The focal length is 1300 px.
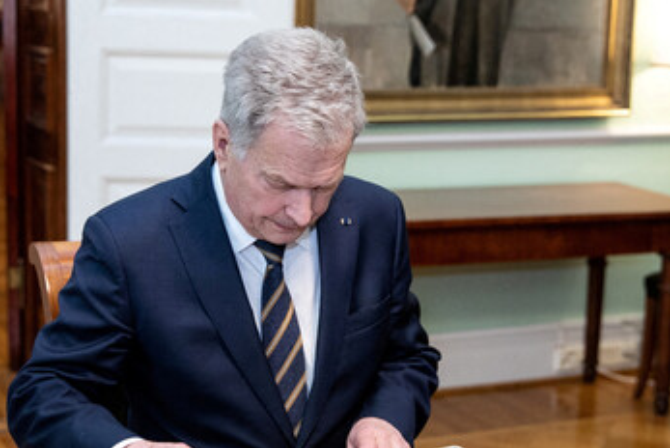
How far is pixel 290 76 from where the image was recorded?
1698 millimetres

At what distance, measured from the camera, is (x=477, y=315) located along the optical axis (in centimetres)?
501

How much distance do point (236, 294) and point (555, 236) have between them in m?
2.74

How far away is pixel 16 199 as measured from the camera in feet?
15.4

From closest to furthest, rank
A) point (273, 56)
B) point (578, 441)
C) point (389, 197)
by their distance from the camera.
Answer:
point (273, 56) → point (389, 197) → point (578, 441)

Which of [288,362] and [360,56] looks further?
[360,56]

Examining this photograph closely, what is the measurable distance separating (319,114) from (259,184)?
0.44ft

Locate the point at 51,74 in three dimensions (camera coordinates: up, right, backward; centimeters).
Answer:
(48, -91, -418)

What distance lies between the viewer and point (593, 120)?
512 cm

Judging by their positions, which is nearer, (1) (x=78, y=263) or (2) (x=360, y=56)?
(1) (x=78, y=263)

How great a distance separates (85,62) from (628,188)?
2.18 metres

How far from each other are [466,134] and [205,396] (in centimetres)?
317

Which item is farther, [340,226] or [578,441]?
[578,441]

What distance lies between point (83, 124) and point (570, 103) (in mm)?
1934

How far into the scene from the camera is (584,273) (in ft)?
17.1

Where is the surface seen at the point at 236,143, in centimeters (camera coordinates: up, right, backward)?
(11, -13, -177)

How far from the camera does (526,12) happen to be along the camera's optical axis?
16.0 feet

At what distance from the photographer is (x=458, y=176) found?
4.90 m

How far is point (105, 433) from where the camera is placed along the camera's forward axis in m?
1.65

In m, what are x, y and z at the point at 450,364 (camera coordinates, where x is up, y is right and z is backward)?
(-0.54, 0.44, -4.97)

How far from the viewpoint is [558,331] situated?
5181mm

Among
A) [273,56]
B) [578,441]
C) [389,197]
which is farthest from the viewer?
[578,441]

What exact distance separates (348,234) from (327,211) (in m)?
0.05
